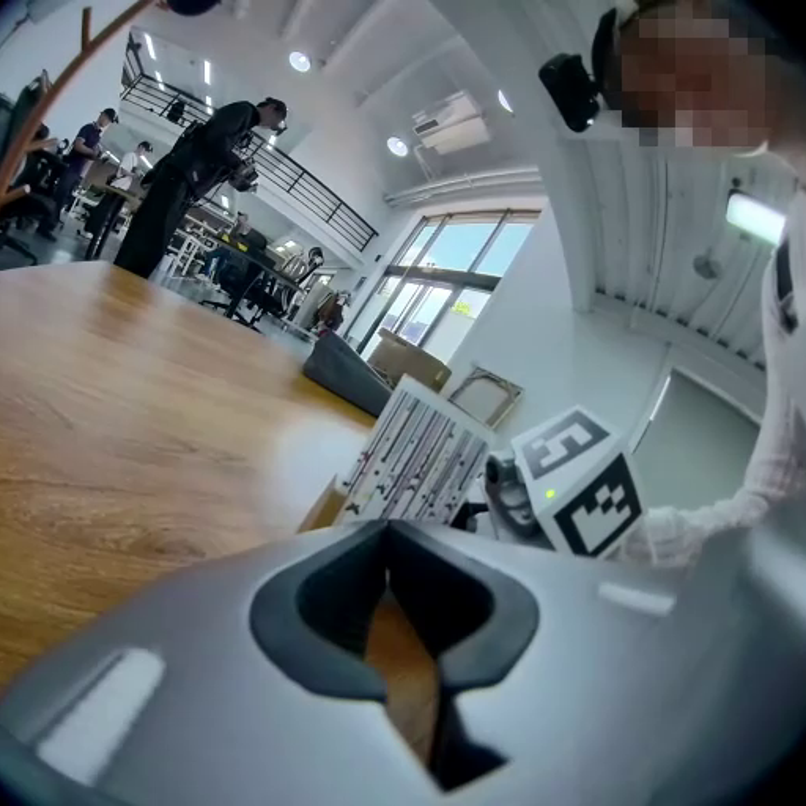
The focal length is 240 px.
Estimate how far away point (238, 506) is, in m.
0.153
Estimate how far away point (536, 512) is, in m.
0.101
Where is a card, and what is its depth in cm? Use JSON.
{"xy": [414, 457], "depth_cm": 16.1}
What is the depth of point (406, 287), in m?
4.756
